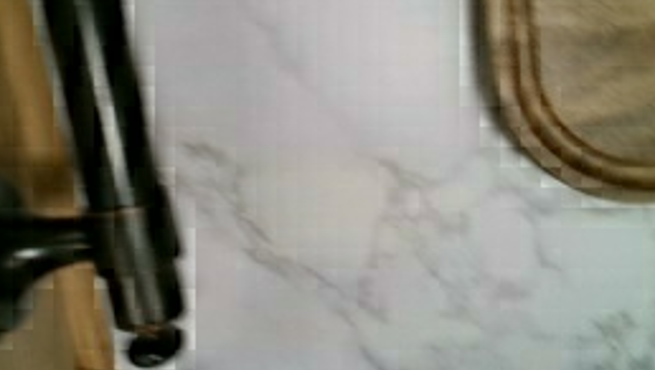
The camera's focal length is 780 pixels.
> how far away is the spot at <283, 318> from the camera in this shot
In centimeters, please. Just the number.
31.2
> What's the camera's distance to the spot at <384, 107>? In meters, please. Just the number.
0.289
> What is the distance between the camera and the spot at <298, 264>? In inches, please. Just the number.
12.0
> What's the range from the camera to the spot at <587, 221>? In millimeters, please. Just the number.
303
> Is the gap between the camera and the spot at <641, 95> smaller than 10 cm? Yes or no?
no
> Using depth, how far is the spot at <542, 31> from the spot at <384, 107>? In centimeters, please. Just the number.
5.9
